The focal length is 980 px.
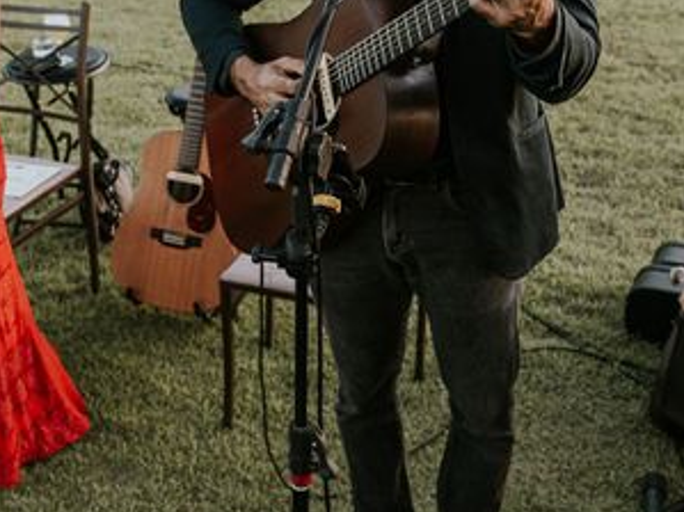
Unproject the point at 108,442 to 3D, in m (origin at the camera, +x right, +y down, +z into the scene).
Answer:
(-0.88, 0.70, 3.69)

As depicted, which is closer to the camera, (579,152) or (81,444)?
(81,444)

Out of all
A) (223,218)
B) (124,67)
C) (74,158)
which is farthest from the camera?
(124,67)

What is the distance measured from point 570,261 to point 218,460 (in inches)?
81.3

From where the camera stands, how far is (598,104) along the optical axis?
6480 millimetres

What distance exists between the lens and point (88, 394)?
12.9 feet

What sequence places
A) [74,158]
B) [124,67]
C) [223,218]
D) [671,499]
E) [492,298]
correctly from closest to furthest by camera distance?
[492,298]
[223,218]
[671,499]
[74,158]
[124,67]

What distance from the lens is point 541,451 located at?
375 cm

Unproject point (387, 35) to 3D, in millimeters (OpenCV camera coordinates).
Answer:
(100, -492, 2198)

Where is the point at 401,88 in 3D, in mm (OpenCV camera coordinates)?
(130, -377, 2222)

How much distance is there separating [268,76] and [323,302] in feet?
2.24

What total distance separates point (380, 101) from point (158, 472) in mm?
1897

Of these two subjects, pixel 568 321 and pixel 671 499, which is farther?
pixel 568 321

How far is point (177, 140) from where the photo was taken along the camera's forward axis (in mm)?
4199

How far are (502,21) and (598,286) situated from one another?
117 inches

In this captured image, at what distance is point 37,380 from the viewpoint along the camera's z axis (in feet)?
11.7

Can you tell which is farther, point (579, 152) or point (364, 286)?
point (579, 152)

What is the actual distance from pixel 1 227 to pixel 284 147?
1.97m

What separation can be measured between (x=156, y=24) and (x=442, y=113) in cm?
604

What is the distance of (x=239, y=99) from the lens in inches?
108

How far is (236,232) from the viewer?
9.57ft

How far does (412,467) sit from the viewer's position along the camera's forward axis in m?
3.66

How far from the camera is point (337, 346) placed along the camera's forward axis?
9.09 ft
